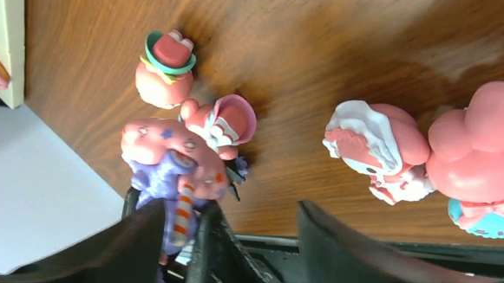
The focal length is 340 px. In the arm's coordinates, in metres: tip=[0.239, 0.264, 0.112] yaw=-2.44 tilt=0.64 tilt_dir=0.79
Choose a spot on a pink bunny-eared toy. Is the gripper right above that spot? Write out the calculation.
Pink bunny-eared toy: pixel (377, 139)
Going straight down, the gripper lands at: (335, 83)
Gap right in the picture: about 0.038 m
Gap up in the picture: about 0.009 m (measured parallel to the ground, though from here the point appears below the landing spot)
Picture right, in the arm's axes = (cos(yaw), sin(yaw)) = (cos(-2.44), sin(-2.44)) = (-0.764, -0.645)
Picture up, in the arm's axes = (-sin(yaw), cos(yaw)) = (0.645, -0.764)
Move = gap right * picture right + gap up * picture up = 0.038 * (-0.764, -0.645) + 0.009 * (0.645, -0.764) = (-0.023, -0.031) m
Goal = tip + move = (0.239, 0.264) + (-0.023, -0.031) = (0.216, 0.233) m
Distance to move = sqrt((-0.023)^2 + (-0.031)^2) = 0.039 m
Lined up (within 0.02 m)? 0.039 >= 0.02, so no
